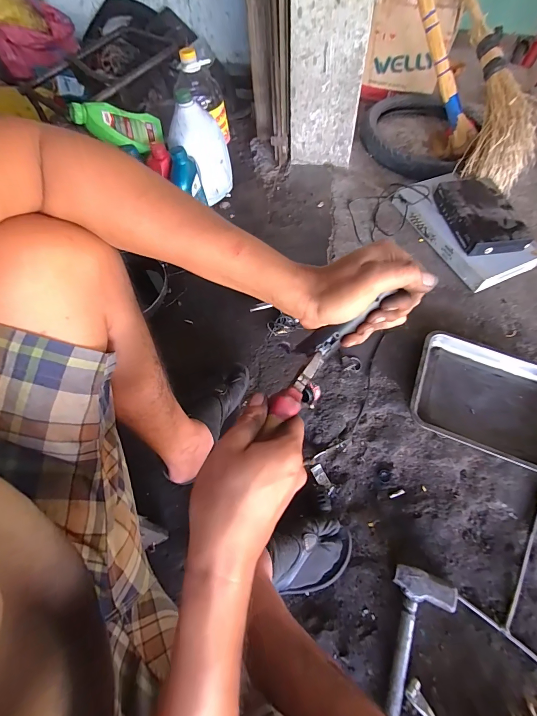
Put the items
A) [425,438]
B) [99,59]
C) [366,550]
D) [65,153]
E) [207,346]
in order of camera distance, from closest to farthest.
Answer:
[65,153] → [366,550] → [425,438] → [207,346] → [99,59]

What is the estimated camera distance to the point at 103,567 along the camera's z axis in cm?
36.1

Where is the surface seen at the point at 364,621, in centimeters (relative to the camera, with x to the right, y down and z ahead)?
(17.6, 47.1, 58.8)

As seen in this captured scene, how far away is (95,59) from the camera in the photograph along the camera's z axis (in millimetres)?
1321

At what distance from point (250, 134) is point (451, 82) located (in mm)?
760

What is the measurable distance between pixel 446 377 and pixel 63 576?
2.653 ft

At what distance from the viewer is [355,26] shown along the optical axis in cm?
80.1

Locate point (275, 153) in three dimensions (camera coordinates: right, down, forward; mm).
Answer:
(30, -740, 1137)

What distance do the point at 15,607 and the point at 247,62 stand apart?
188.8 centimetres

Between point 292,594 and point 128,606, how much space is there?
0.365m

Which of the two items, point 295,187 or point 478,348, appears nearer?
point 478,348

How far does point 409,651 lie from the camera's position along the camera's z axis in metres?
0.549

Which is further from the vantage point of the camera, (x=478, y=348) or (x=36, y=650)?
(x=478, y=348)

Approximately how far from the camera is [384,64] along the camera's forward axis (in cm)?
122.4

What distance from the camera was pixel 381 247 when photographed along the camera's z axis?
27.7 cm

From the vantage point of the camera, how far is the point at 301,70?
0.918 meters

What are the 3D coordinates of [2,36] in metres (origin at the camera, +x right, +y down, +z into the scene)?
(-0.978, -1.193, 1.225)

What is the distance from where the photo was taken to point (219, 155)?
1.047 m

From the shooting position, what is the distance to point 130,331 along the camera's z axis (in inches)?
14.72

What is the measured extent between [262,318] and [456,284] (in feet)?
1.913

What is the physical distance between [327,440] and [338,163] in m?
0.986

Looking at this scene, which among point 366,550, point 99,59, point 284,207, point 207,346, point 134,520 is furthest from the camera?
point 99,59

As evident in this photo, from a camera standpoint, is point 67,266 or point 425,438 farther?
point 425,438
